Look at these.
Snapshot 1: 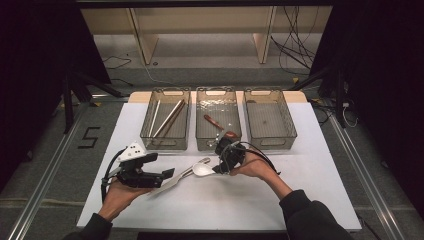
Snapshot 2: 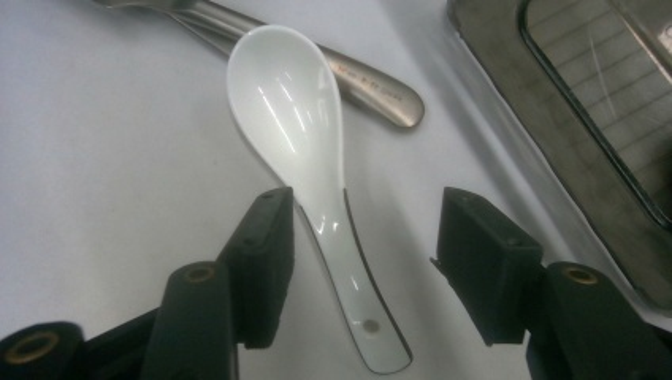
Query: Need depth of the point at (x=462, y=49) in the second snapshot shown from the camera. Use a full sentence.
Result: In camera coordinates, the point at (x=462, y=49) in the second snapshot shown has a depth of 14.7 centimetres.
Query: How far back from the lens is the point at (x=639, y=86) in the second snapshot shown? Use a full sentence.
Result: The depth at the point at (x=639, y=86) in the second snapshot shown is 13.8 centimetres.
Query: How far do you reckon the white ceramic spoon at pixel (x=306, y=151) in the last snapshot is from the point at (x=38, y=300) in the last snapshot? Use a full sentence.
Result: The 3D distance between the white ceramic spoon at pixel (x=306, y=151) in the last snapshot and the point at (x=38, y=300) in the last snapshot comes to 12.6 centimetres.
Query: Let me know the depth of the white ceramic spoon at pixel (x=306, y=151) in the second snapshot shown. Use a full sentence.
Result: Measured from the camera, the white ceramic spoon at pixel (x=306, y=151) in the second snapshot shown is 13.2 centimetres away.
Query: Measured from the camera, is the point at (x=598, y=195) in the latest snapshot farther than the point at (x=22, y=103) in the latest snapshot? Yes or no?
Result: No.
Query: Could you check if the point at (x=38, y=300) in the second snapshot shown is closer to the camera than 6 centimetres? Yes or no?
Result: No.
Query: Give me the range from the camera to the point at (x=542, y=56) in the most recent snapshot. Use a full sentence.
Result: The point at (x=542, y=56) in the most recent snapshot has a depth from the camera of 11.1 centimetres.
